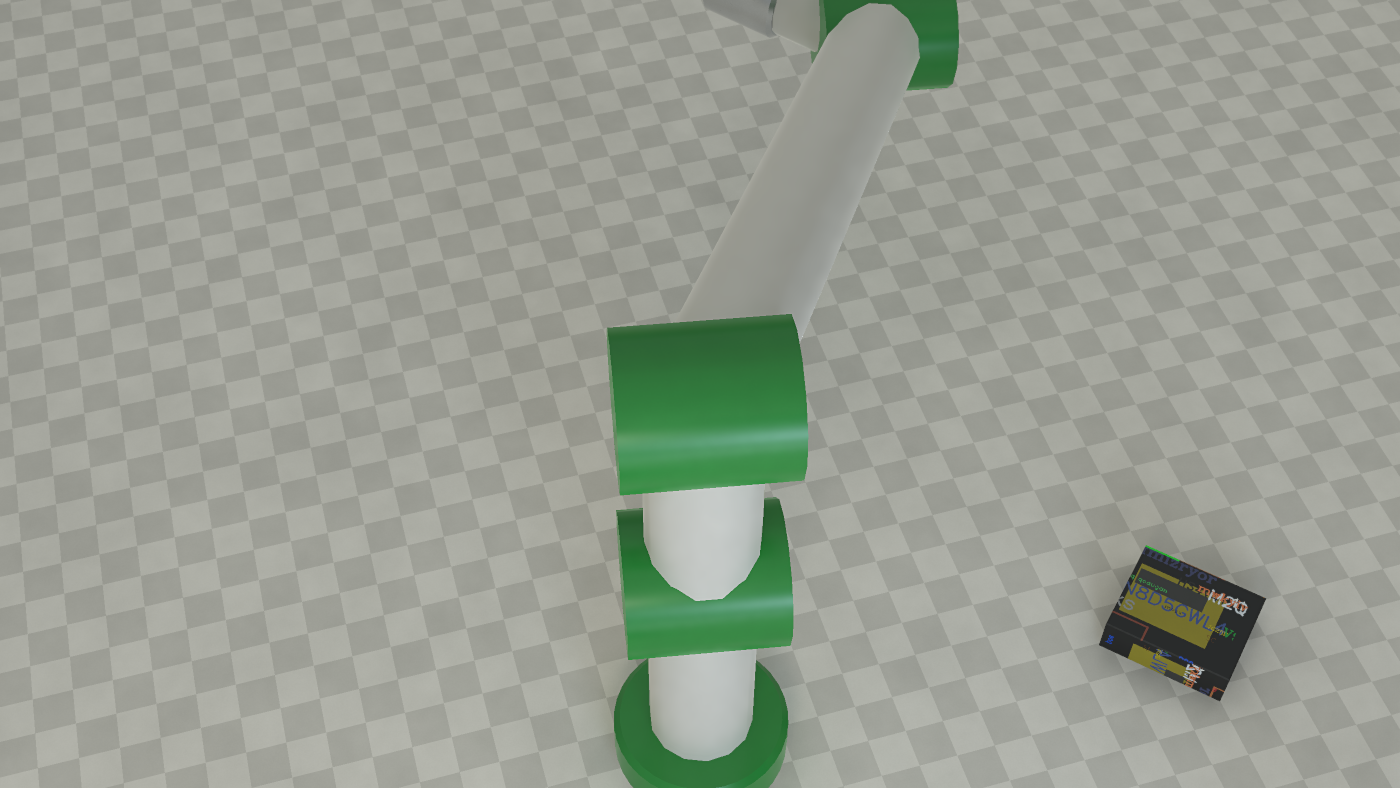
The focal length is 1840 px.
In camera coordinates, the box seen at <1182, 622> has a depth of 1.20 metres.
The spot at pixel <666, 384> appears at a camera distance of 0.87 metres.
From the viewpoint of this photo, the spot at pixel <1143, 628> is 1.20 metres away.
